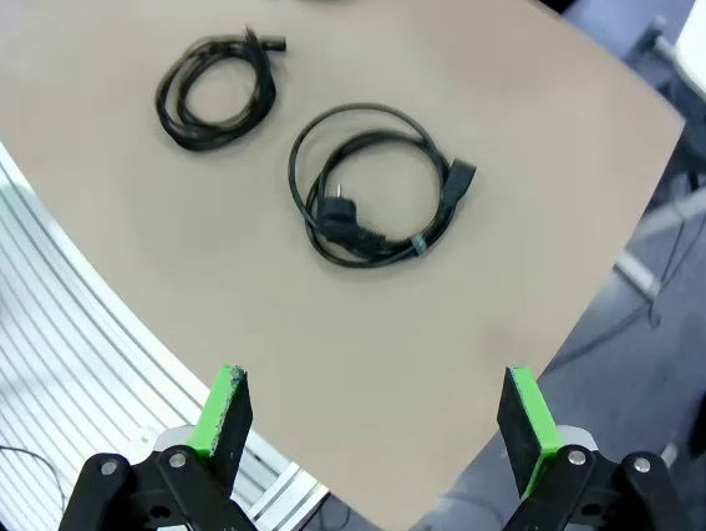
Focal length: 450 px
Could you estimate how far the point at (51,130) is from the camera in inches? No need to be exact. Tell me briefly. 19 inches from the camera.
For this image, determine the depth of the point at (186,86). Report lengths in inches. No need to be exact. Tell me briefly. Estimated at 18 inches.
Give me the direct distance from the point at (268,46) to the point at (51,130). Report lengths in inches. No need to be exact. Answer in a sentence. The distance is about 12 inches.
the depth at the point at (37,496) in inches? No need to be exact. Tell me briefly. Close to 21 inches.
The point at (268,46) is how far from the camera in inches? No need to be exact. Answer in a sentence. It's 18 inches away.
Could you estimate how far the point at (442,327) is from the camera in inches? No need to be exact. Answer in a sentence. It's roughly 16 inches from the lens.
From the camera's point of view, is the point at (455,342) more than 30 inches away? no
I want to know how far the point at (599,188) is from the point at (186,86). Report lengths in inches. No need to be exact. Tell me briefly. Looks like 19 inches.
